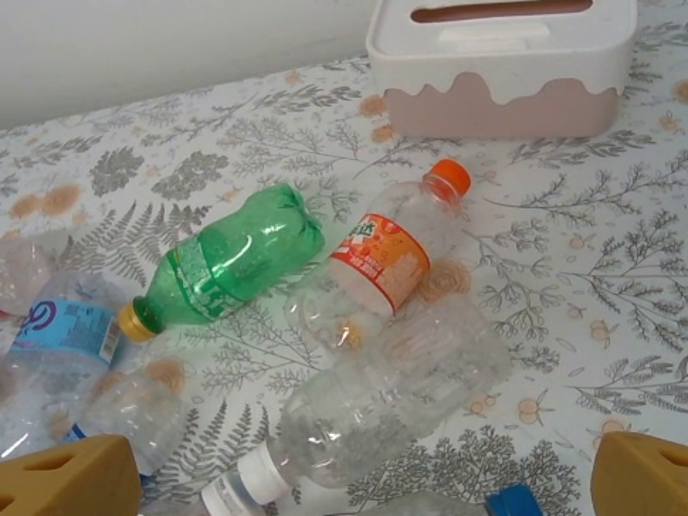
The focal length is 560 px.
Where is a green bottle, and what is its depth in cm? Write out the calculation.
Pixel: (244, 251)
Edge pixels: (124, 333), (306, 211)
Size in pixels = sqrt((306 - 124)^2 + (333 - 211)^2) = 219 px
Actual size: about 15.9 cm
Depth = focal length * actual size / size in pixels = 560 * 15.9 / 219 = 40.7 cm
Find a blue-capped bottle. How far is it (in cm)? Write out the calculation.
Pixel: (65, 343)
Edge pixels: (9, 351), (88, 393)
Size in pixels = sqrt((88 - 9)^2 + (393 - 351)^2) = 89 px
Actual size: about 6.1 cm
Depth = focal length * actual size / size in pixels = 560 * 6.1 / 89 = 38.4 cm
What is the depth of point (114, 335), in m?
0.407
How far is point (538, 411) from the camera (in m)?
0.331
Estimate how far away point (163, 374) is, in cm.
40.6
